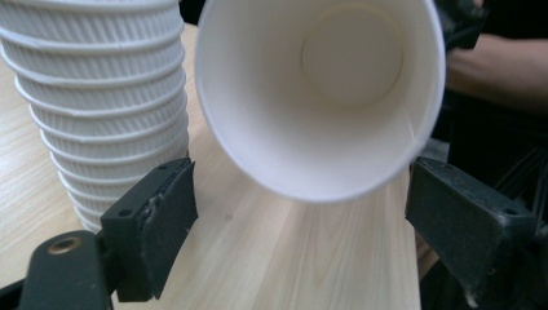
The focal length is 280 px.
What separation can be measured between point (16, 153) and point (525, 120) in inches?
20.46

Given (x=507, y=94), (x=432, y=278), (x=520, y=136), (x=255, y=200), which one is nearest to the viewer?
(x=255, y=200)

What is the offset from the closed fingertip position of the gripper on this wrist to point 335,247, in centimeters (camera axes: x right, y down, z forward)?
(3.9, 6.5, 10.7)

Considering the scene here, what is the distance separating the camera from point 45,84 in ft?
0.379

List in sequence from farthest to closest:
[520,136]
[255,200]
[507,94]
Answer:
[520,136] > [507,94] > [255,200]

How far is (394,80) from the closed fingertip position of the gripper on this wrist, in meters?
0.085

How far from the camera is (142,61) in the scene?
124 millimetres

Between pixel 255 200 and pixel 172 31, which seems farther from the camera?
pixel 255 200

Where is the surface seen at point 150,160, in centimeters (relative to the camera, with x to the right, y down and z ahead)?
(-6.9, 0.3, 15.7)

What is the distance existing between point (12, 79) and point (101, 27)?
315 millimetres

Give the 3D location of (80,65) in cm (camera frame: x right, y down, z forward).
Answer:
(-7.8, -3.6, 11.2)

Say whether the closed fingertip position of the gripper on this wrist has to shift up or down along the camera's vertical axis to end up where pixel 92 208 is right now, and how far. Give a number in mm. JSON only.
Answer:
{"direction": "down", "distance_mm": 25}

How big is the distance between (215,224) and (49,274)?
171mm

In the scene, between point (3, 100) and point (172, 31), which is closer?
point (172, 31)

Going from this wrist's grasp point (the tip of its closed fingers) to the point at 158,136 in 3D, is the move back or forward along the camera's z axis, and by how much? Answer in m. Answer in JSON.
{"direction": "forward", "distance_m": 0.039}

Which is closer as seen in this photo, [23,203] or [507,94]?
[23,203]

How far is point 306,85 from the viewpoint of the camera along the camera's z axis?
16.3 cm

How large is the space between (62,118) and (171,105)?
4.9cm

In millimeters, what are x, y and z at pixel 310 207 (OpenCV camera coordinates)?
(32, 46, 248)

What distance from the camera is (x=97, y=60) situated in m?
0.113

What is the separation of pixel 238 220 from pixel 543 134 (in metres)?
0.365

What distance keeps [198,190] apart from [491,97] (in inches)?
12.87

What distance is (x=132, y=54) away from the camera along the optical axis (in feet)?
0.390

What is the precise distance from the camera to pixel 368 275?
206 mm

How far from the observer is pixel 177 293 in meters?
0.175

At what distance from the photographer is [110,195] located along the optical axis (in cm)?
16.0

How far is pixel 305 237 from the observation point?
223mm
